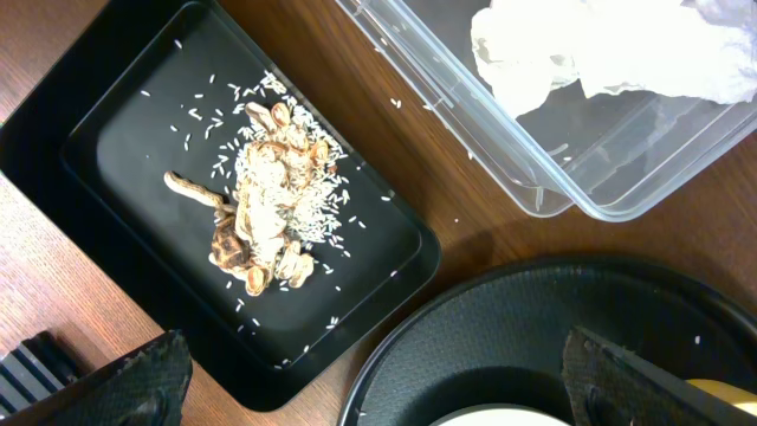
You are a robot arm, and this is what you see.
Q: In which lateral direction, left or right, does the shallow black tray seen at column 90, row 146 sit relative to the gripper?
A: Pretty sure it's left.
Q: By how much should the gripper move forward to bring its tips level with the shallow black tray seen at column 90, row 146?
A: About 21.3cm along the axis.
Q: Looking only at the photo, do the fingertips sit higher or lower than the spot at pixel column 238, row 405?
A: In the photo, the fingertips appear higher than the spot at pixel column 238, row 405.
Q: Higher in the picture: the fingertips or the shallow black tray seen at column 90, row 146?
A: The shallow black tray seen at column 90, row 146 is higher in the picture.
